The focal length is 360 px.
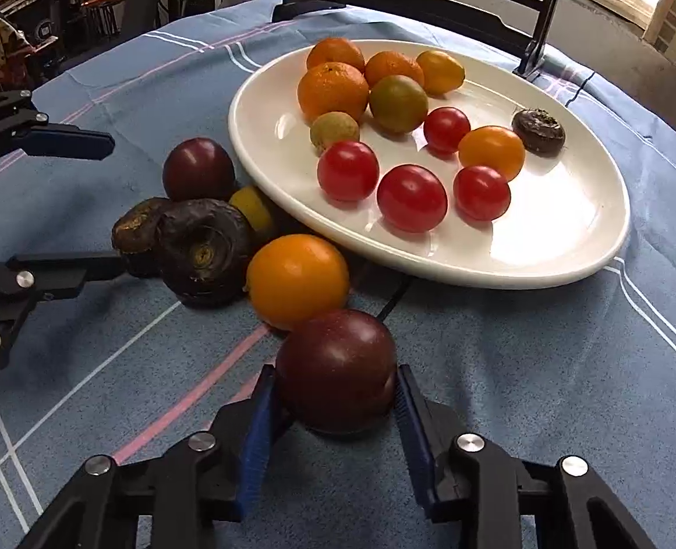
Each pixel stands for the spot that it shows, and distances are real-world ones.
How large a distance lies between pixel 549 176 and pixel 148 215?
0.808 feet

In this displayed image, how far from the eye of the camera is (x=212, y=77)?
0.915ft

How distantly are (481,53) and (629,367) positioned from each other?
0.418m

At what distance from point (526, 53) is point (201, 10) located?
62.46 inches

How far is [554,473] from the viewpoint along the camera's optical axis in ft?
0.215

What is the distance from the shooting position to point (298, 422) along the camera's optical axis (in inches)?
4.78

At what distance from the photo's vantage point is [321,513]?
10.2 cm

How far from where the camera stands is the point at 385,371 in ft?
0.351

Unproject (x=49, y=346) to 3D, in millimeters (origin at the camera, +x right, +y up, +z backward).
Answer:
(-136, -33, -126)

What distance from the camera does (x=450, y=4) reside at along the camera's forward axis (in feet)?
1.090

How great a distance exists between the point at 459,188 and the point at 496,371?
0.091 meters

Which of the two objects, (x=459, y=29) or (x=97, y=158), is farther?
(x=459, y=29)

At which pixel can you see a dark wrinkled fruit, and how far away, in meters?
(138, 234), 0.145 meters

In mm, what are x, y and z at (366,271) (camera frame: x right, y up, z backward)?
(13, 2, -161)

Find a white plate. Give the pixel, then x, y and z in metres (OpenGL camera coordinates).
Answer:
[557,249], at (0.115, 0.014, -0.163)

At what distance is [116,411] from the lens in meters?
0.115

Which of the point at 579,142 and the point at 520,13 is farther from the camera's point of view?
the point at 520,13

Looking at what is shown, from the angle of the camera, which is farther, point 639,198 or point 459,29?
point 459,29

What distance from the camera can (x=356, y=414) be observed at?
10.3 cm
